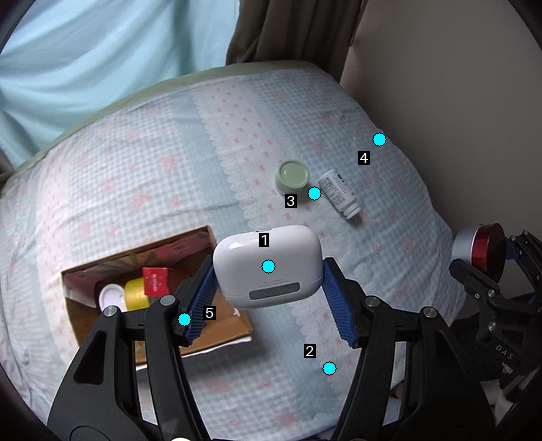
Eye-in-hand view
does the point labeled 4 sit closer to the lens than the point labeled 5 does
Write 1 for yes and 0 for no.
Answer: 0
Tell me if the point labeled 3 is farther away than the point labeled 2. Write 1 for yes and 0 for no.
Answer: 1
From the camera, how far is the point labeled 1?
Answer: 9.8 centimeters
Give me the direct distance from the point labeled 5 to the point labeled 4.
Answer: 65.5 centimeters
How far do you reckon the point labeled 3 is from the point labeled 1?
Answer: 36.9 centimeters
